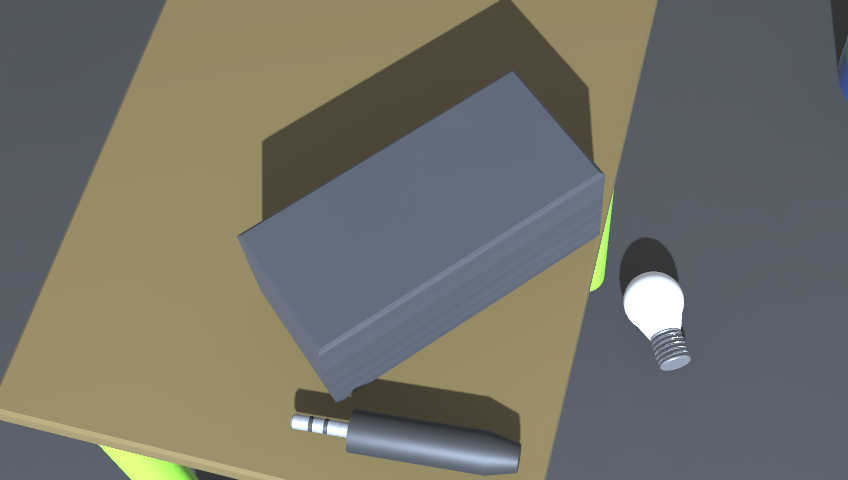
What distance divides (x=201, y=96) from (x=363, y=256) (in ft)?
0.28

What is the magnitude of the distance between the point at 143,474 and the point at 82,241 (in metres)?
0.08

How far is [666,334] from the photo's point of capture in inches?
18.81

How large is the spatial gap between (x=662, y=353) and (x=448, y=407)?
7.43 inches

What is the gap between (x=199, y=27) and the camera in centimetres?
36.0

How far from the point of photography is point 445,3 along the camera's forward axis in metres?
0.36

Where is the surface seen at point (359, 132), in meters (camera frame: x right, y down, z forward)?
(-0.017, -0.028, 0.341)

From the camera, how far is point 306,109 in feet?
1.13

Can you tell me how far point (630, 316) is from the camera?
1.595ft

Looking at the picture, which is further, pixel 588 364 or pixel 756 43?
pixel 756 43

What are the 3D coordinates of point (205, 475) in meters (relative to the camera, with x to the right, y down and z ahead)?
(-0.080, 0.086, 0.484)

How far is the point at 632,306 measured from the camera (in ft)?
1.58

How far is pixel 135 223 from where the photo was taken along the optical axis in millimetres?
334

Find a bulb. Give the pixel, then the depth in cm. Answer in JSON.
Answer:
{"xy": [658, 316], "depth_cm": 47.9}

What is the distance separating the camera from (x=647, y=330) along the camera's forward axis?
48.2 cm

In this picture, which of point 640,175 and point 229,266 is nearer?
point 229,266

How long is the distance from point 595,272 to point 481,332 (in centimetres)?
18.5

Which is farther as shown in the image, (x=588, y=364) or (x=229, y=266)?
(x=588, y=364)
